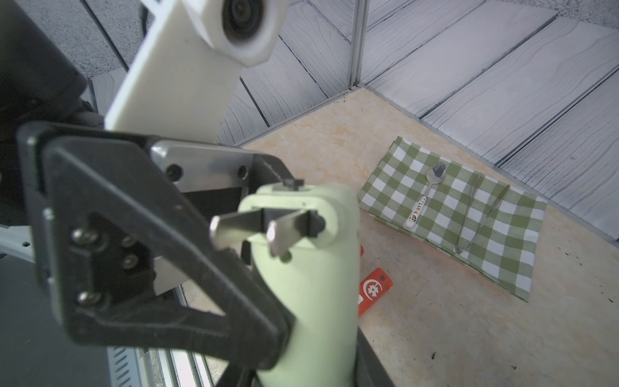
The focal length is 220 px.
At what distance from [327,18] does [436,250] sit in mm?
595

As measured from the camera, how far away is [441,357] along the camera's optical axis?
322mm

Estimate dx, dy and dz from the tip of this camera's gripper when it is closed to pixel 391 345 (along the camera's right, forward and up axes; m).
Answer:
(0.131, 0.238, -0.150)

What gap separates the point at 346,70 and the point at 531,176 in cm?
55.1

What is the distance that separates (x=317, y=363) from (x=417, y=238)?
15.75 inches

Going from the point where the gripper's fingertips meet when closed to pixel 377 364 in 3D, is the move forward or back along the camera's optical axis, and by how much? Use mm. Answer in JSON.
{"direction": "back", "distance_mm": 31}

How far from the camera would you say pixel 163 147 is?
79 mm

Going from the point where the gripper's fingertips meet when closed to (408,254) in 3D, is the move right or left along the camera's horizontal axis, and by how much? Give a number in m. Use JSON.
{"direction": "right", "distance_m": 0.193}

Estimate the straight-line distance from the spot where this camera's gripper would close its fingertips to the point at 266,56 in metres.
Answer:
0.113

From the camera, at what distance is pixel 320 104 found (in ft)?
2.254

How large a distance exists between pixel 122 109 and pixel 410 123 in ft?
2.140

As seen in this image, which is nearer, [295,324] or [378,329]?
[295,324]

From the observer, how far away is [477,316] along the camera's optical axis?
34.6 cm

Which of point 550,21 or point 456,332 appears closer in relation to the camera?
point 456,332

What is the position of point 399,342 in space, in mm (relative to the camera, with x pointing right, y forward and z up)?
(146, 335, -196)

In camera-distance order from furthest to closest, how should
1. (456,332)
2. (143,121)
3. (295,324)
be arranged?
(456,332) → (143,121) → (295,324)

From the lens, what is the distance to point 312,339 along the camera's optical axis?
0.197 ft

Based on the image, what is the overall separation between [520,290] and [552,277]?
8.6cm

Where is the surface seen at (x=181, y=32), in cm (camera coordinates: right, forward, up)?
(-4.6, 8.0, 6.0)

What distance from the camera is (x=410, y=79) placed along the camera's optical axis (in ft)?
1.944

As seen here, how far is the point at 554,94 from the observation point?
1.299ft

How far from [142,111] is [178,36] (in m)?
0.030

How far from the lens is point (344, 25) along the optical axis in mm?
607

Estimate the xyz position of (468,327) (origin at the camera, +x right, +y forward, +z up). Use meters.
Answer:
(0.256, 0.340, -0.178)

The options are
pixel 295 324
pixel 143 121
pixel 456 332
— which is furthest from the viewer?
pixel 456 332

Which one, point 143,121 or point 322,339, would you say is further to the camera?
point 143,121

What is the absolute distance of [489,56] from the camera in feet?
1.460
